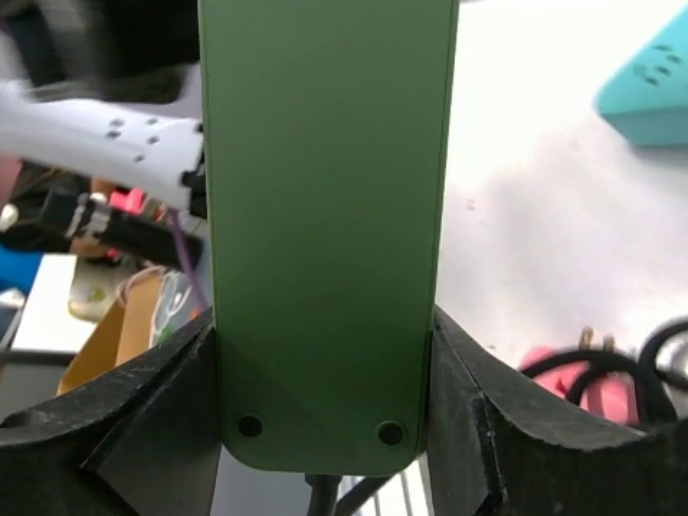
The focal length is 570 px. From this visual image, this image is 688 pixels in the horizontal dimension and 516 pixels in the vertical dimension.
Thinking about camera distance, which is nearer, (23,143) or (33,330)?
(23,143)

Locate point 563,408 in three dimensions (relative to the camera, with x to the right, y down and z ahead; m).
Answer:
(0.030, 0.021, 0.079)

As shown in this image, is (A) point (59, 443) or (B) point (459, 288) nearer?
(A) point (59, 443)

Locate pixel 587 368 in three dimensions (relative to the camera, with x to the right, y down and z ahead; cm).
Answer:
(11.7, 5.3, 27.1)

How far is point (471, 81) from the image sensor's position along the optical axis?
44.8 centimetres

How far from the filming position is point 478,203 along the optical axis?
15.39 inches

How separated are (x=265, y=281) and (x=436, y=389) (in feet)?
0.129

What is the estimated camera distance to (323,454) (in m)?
0.127

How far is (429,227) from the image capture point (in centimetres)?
10.9

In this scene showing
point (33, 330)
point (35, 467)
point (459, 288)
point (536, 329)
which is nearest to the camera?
point (35, 467)

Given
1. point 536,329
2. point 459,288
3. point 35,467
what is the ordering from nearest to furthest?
point 35,467 → point 536,329 → point 459,288

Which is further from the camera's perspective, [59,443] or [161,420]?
[161,420]

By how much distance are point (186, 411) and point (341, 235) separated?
0.042 m

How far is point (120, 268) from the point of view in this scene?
65.71 inches

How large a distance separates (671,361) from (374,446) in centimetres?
18.2

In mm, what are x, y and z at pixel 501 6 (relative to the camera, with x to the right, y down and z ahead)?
(127, -203, 448)

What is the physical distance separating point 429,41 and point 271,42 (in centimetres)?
2.8

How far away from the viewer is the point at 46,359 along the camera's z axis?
1523mm

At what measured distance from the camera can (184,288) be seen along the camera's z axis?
35.72 inches

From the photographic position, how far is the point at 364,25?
97mm

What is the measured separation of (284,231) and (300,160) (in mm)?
14

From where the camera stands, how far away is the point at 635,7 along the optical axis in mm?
331
